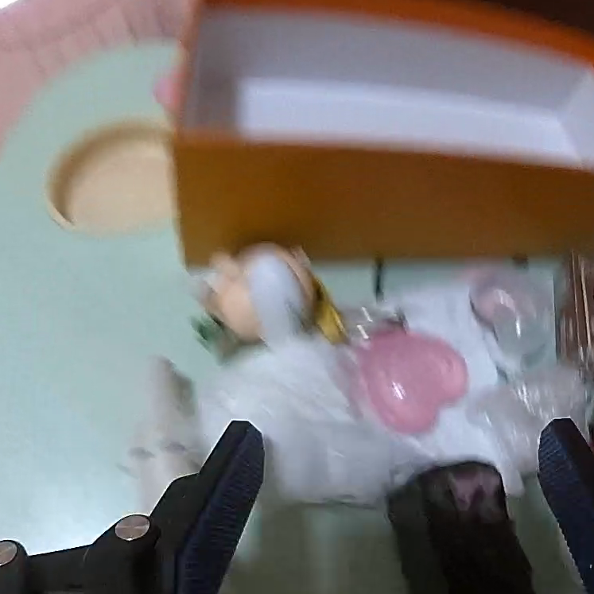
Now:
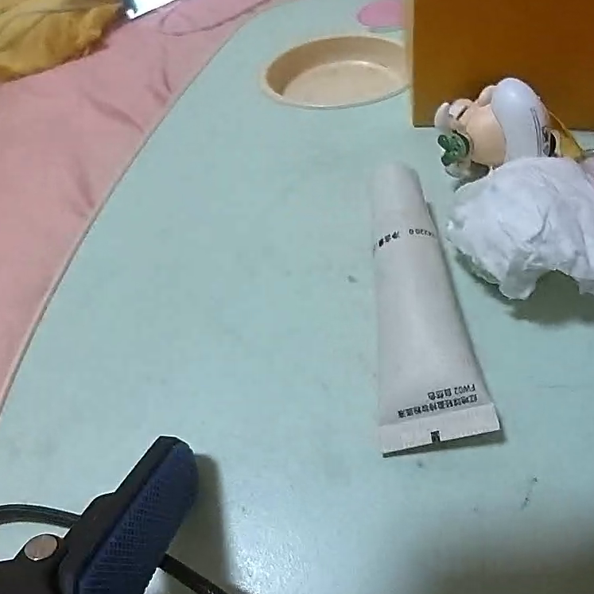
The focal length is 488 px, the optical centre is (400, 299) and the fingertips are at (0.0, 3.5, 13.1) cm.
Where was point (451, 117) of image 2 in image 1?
[209, 290]
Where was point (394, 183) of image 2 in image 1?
[147, 385]
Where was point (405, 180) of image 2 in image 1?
[158, 378]
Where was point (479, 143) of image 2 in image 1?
[235, 324]
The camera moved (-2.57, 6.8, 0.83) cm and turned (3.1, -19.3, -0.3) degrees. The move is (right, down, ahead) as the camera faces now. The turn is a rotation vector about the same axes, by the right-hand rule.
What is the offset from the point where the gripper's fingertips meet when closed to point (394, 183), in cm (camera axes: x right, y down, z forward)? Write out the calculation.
Same point in image 1: (147, 385)
Lens distortion: large, but it mostly cancels out here
With the camera's turn undone = (147, 385) rotated by (-3.1, 19.3, 0.3) degrees = (329, 401)
Parallax in y = 401 - 183 = 218 px
Pixels from centre = 401 - 299 = 102 px
Depth = (focal length × move down - pixels from centre × move ahead) / parallax = (488 × 6.8 - 102 × 0.83) / 218 = (3318.4 - 84.66) / 218 = 3233.74 / 218 = 14.8 cm
Right of the camera = (x - centre x) × depth / focal length = (394 - 400) × 14.8 / 488 = -0.2 cm
Down from the camera = (y - centre y) × depth / focal length = (183 - 299) × 14.8 / 488 = -3.5 cm
Offset = (right, down, depth) - fingertips = (-0.2, -3.5, 14.8) - (0.0, 3.5, 13.1) = (-0.2, -7.0, 1.7) cm
Would closing now pinch that exact spot? no
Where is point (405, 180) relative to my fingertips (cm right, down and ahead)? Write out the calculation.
Same point in image 1: (158, 378)
Lens distortion: large, but it mostly cancels out here
With the camera's turn undone = (158, 378) rotated by (-3.1, 19.3, 0.3) degrees = (338, 396)
Parallax in y = 396 - 180 = 216 px
Pixels from centre = 396 - 299 = 97 px
Depth = (focal length × move down - pixels from centre × move ahead) / parallax = (488 × 6.8 - 97 × 0.83) / 216 = (3318.4 - 80.51) / 216 = 3237.89 / 216 = 15.0 cm
Right of the camera = (x - centre x) × depth / focal length = (405 - 400) × 15.0 / 488 = 0.2 cm
Down from the camera = (y - centre y) × depth / focal length = (180 - 299) × 15.0 / 488 = -3.7 cm
Offset = (right, down, depth) - fingertips = (0.2, -3.7, 15.0) - (0.0, 3.5, 13.1) = (0.2, -7.2, 1.9) cm
Would closing now pinch that exact spot? no
